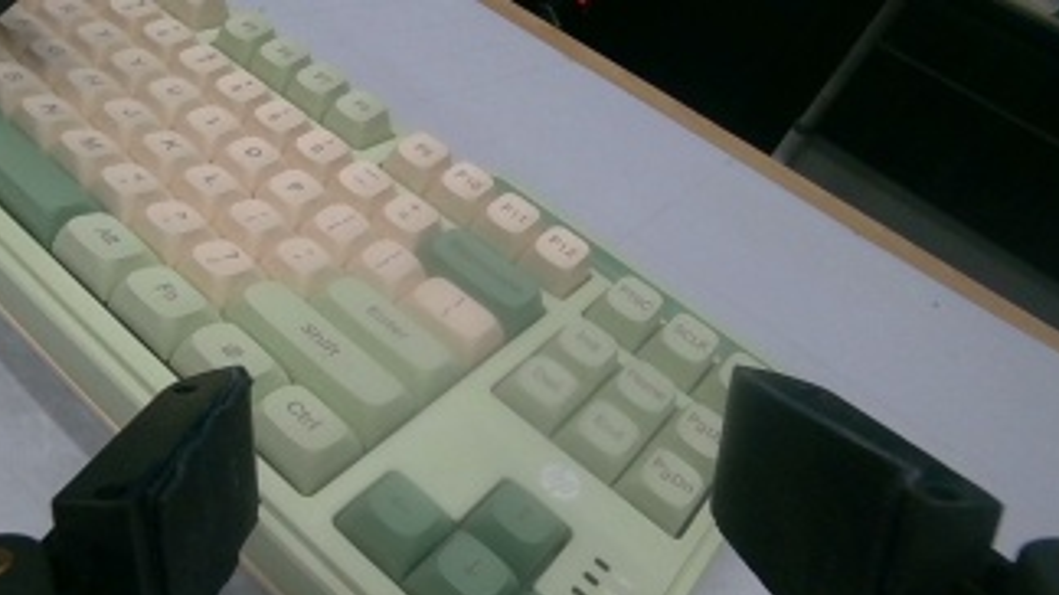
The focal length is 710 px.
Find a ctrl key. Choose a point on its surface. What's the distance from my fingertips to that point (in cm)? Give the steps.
Where the fingertips would meet: pixel (486, 433), depth ~ 11.2 cm
Ctrl key: pixel (308, 446), depth ~ 15.0 cm
Forward = object depth - fingertip depth = 15.0 - 11.2 = 3.8 cm
Right of the fingertips ~ -3.4 cm
Down from the fingertips ~ 0.5 cm
Straight-line distance = sqrt(forward**2 + right**2 + down**2) = sqrt(3.8**2 + (-3.4)**2 + 0.5**2) = 5.1 cm
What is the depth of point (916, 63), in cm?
132.8
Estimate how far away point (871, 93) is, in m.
1.395
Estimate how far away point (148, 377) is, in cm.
15.8
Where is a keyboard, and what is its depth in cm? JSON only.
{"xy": [194, 204], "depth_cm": 19.6}
